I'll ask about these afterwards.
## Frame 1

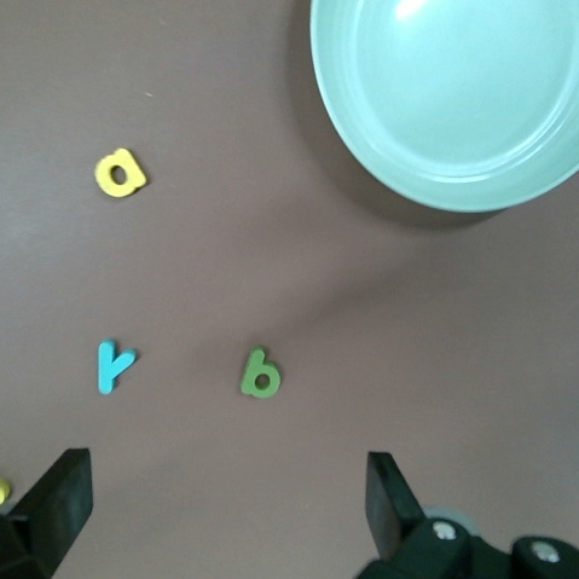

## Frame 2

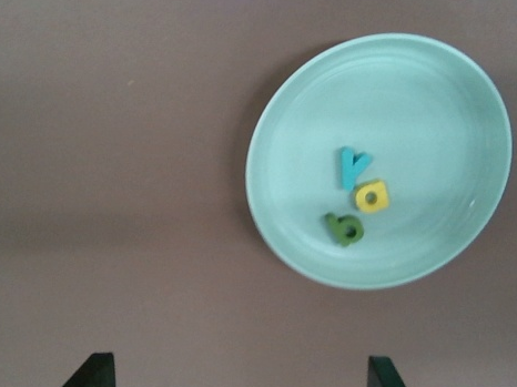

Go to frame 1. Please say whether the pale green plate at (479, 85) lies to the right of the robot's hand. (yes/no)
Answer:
Yes.
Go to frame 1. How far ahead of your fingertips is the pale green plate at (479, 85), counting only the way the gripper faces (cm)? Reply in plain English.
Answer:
Looks like 13.8 centimetres.
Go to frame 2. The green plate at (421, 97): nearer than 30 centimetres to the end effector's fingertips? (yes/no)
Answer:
Yes.
